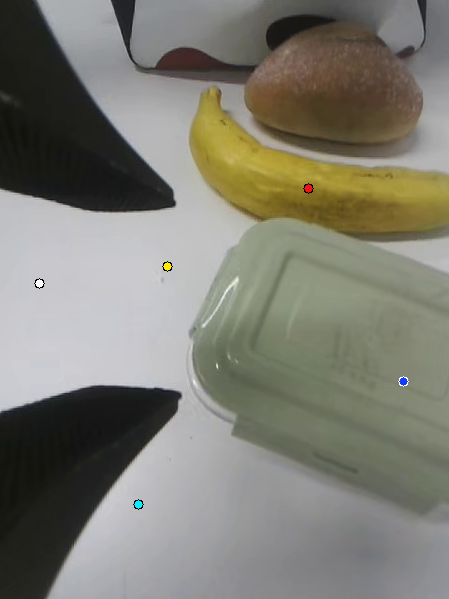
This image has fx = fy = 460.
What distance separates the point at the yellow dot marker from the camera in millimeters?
272 mm

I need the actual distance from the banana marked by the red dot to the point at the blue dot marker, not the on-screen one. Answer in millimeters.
123 mm

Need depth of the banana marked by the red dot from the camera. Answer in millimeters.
259 mm

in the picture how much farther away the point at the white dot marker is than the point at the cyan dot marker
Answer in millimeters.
48 mm

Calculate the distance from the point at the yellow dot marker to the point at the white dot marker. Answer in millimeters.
72 mm

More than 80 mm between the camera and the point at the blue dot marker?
Yes

